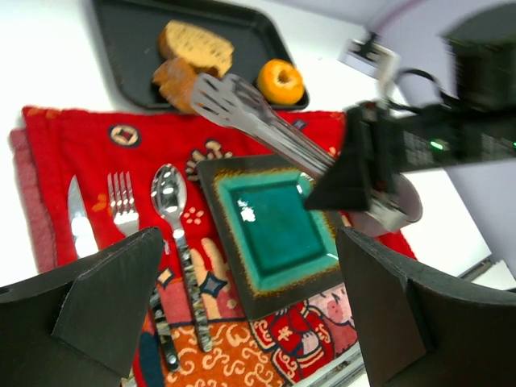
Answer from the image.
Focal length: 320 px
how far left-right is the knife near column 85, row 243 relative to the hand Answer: left 16.8 centimetres
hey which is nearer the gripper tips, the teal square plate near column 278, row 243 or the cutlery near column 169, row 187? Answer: the cutlery
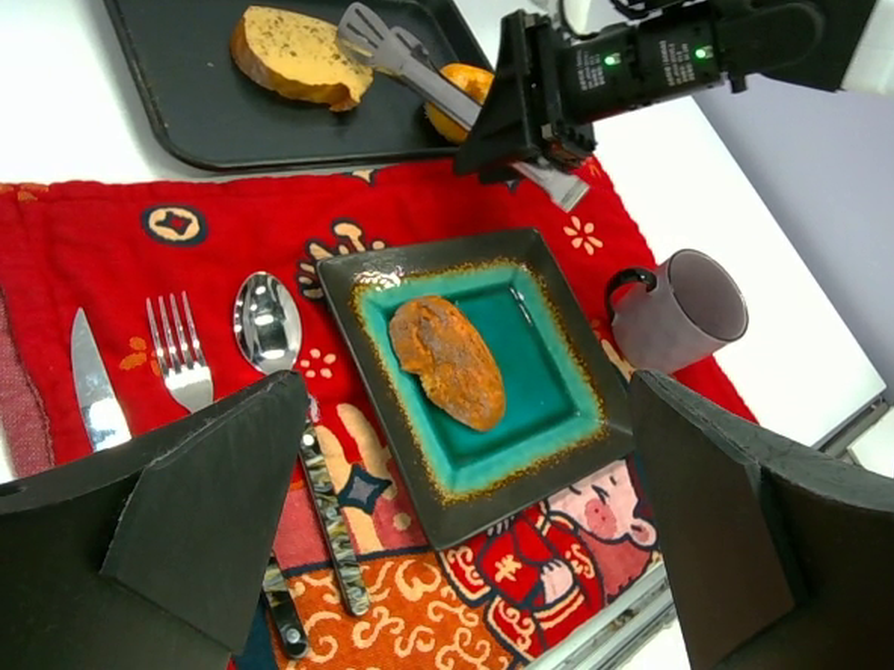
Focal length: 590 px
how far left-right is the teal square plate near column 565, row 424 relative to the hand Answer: right 6.5 centimetres
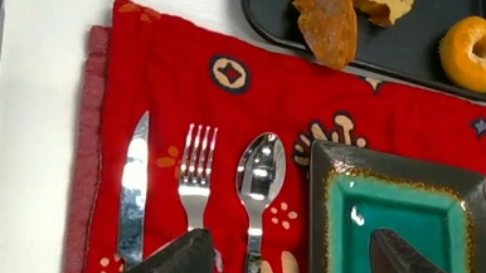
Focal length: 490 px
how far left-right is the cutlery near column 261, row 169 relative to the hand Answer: left 3.1 centimetres
